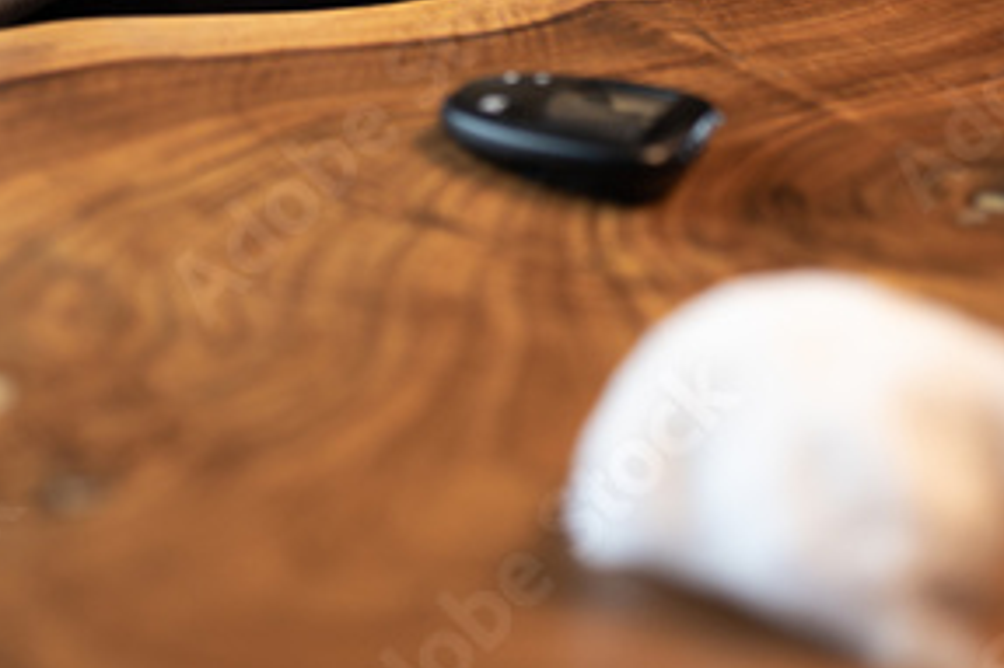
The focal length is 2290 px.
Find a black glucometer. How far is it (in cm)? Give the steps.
Location: (582, 131)
Opposite edges: (442, 113), (704, 145)
Size in the image = sqrt((704 - 442)^2 + (145 - 113)^2) = 264 px
Actual size: about 8.4 cm
Distance = focal length * actual size / size in the image = 2290 * 8.4 / 264 = 72.9 cm
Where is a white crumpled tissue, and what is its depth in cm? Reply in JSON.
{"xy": [830, 463], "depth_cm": 57.5}
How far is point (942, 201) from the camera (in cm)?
73.6
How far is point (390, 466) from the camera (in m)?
0.608
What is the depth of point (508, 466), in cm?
61.0
